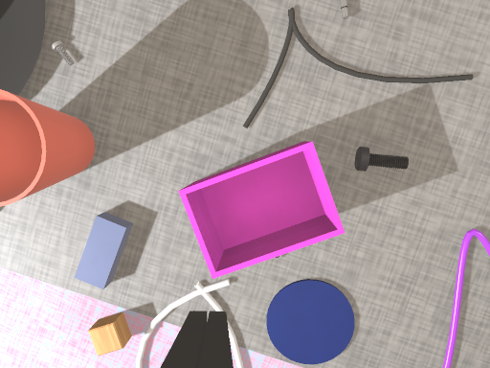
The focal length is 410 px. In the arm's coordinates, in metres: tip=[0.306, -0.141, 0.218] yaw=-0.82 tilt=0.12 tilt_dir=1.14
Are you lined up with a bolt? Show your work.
Bolt: pixel (378, 160)
Spot straight below the gripper: (248, 193)
Gap right in the image ≈ 0.120 m
Gap up in the image ≈ 0.035 m
Image right, in the arm's axes = (cos(yaw), sin(yaw)) = (cos(-0.82), sin(-0.82)) = (0.682, -0.731)
Image up, in the arm's axes = (-sin(yaw), cos(yaw)) = (0.731, 0.682)
Move = gap right × image right + gap up × image up = 0.120 × (0.682, -0.731) + 0.035 × (0.731, 0.682) = (0.107, -0.064) m
Target = tip + move = (0.306, -0.141) + (0.107, -0.064) = (0.413, -0.205) m
Length of the move = √(0.107² + (-0.064)²) = 0.125 m
Lined up (within 0.02 m)? 0.125 ≥ 0.02, so no
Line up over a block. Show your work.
Block: pixel (103, 250)
Spot straight below the gripper: (248, 193)
Gap right in the image ≈ -0.138 m
Gap up in the image ≈ -0.057 m
Image right, in the arm's axes = (cos(yaw), sin(yaw)) = (cos(-0.82), sin(-0.82)) = (0.682, -0.731)
Image up, in the arm's axes = (-sin(yaw), cos(yaw)) = (0.731, 0.682)
Move = gap right × image right + gap up × image up = -0.138 × (0.682, -0.731) + (-0.057) × (0.731, 0.682) = (-0.136, 0.062) m
Target = tip + move = (0.306, -0.141) + (-0.136, 0.062) = (0.170, -0.079) m
Length of the move = √((-0.136)² + 0.062²) = 0.149 m
Lined up before the move (within 0.02 m)? 0.149 ≥ 0.02, so no
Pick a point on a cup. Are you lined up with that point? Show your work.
Cup: pixel (25, 147)
Spot straight below the gripper: (248, 193)
Gap right in the image ≈ -0.213 m
Gap up in the image ≈ 0.041 m
Image right, in the arm's axes = (cos(yaw), sin(yaw)) = (cos(-0.82), sin(-0.82)) = (0.682, -0.731)
Image up, in the arm's axes = (-sin(yaw), cos(yaw)) = (0.731, 0.682)
Move = gap right × image right + gap up × image up = -0.213 × (0.682, -0.731) + 0.041 × (0.731, 0.682) = (-0.115, 0.184) m
Target = tip + move = (0.306, -0.141) + (-0.115, 0.184) = (0.191, 0.043) m
Length of the move = √((-0.115)² + 0.184²) = 0.217 m
Lined up (within 0.02 m)? 0.217 ≥ 0.02, so no
